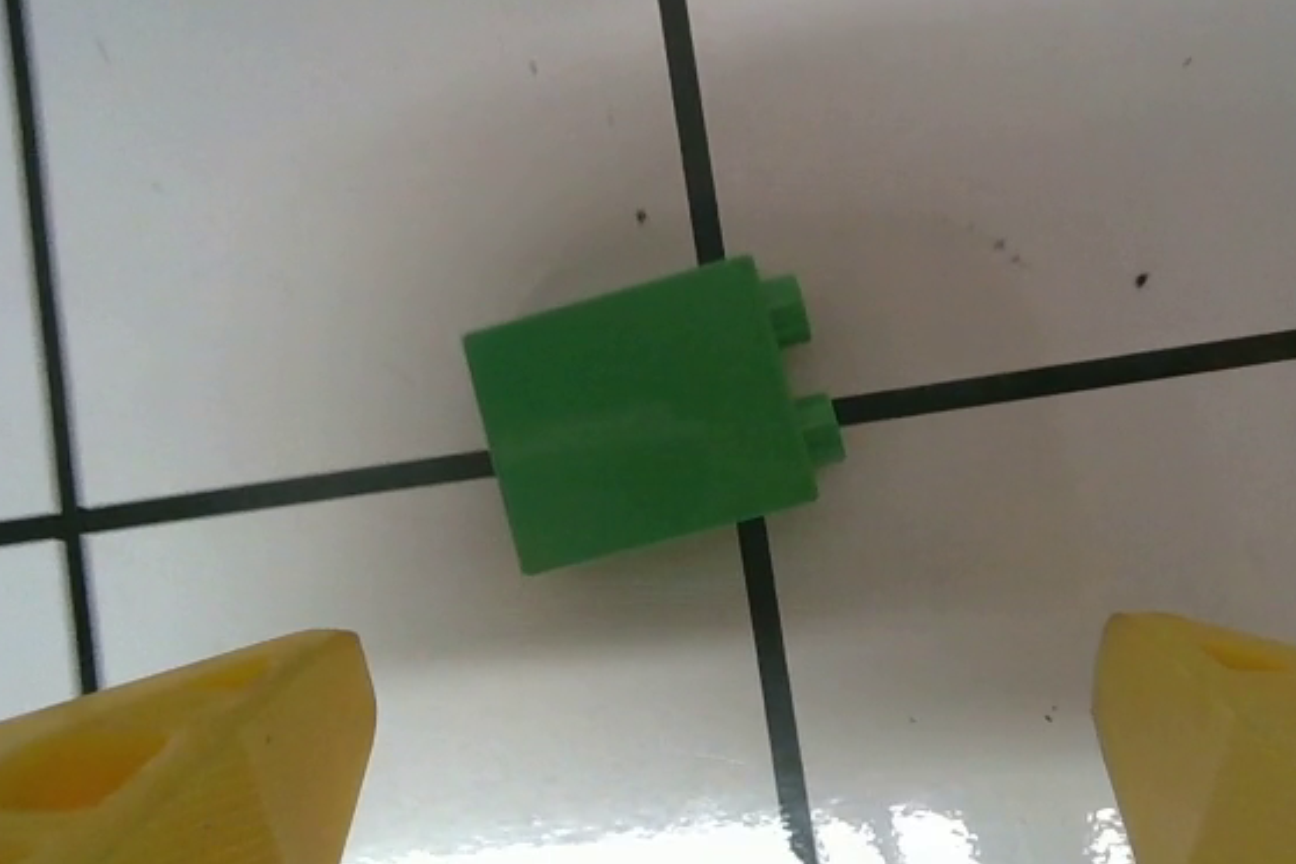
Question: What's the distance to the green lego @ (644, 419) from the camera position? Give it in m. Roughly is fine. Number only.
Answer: 0.11

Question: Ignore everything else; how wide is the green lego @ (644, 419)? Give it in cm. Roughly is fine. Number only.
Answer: 4

